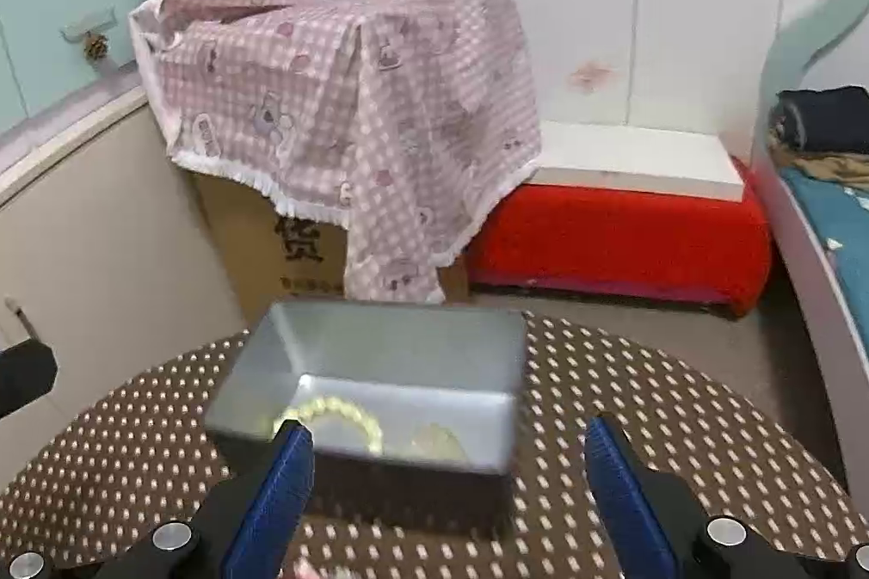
For my lab report, what is the width of the gray box (inches)?

4.4 in

